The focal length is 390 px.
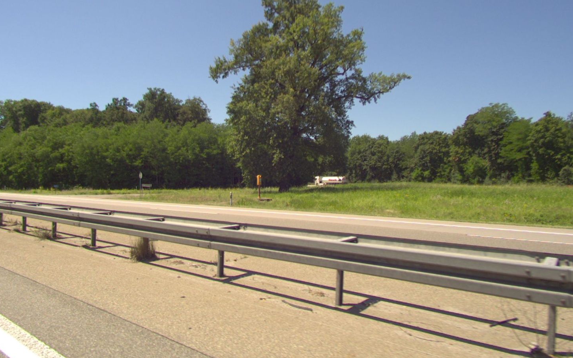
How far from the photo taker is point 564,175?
7963 cm

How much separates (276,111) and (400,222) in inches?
899

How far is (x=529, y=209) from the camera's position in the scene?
2388cm

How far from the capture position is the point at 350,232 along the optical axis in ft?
43.4

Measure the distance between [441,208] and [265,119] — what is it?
24.5 metres

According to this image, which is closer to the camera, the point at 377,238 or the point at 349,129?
the point at 377,238

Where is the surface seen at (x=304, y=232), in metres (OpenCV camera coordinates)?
(0.52, 1.62, 12.28)

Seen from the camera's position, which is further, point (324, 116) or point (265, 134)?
point (265, 134)

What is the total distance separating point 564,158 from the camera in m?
80.1

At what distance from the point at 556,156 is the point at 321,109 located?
63.8m

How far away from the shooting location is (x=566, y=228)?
17.8m

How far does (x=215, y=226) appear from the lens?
1368 centimetres

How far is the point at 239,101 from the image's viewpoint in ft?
140

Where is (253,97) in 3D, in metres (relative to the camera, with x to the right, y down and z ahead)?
(-3.94, -9.55, 46.82)

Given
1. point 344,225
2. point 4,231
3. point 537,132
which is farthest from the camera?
point 537,132

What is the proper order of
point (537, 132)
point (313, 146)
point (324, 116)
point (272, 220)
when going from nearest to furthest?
point (272, 220)
point (324, 116)
point (313, 146)
point (537, 132)

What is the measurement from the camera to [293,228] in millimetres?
13821

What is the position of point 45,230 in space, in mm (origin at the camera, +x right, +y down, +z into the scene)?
(-7016, 1447, 10919)

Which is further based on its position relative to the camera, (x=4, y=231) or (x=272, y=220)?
(x=272, y=220)

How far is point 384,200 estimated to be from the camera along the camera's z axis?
3063 centimetres

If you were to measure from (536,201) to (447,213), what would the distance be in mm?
5828

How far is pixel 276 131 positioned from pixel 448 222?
23911 millimetres

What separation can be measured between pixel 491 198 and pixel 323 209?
1141 cm
